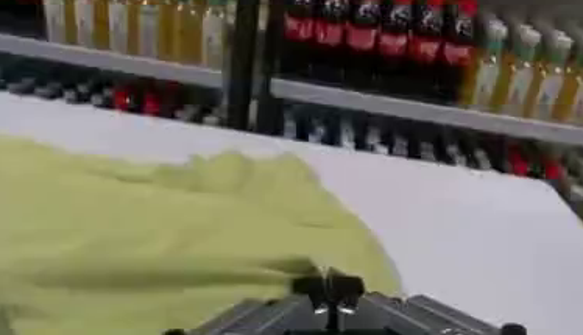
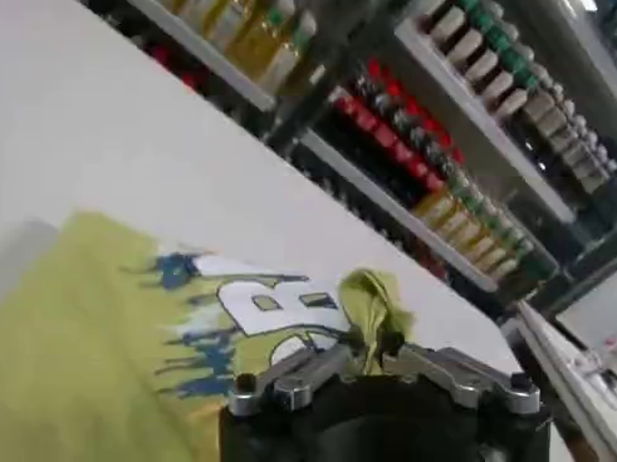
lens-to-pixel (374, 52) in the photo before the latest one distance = 1.1 metres.
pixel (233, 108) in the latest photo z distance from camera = 1.2 metres.
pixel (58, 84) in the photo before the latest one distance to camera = 1.4 metres.
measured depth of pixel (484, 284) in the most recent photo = 1.4 metres.
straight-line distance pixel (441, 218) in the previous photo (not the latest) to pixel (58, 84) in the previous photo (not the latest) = 1.2 metres.
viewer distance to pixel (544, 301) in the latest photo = 2.4 metres.
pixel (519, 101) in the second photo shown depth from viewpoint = 1.1 metres.
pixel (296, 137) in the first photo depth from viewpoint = 1.4 metres.
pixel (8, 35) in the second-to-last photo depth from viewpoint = 1.2 metres.
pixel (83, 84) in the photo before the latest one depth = 1.4 metres.
